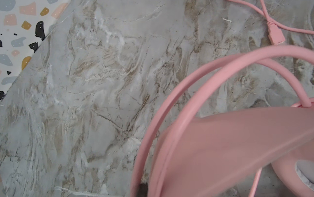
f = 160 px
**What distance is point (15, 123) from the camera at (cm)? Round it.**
46

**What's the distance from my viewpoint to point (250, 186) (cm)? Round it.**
22

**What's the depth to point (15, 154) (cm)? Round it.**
43

